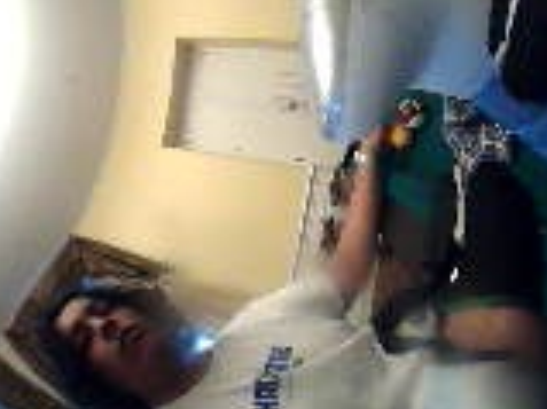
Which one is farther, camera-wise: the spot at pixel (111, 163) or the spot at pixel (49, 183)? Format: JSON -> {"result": "spot at pixel (111, 163)"}
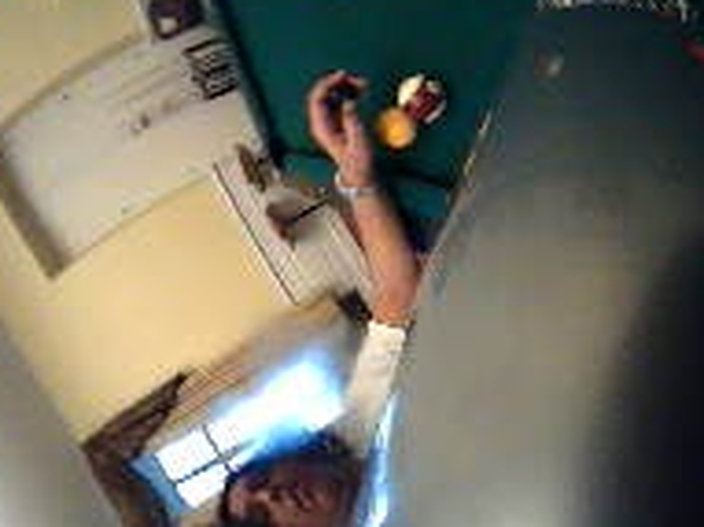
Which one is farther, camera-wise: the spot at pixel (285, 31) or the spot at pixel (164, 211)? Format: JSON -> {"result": "spot at pixel (164, 211)"}
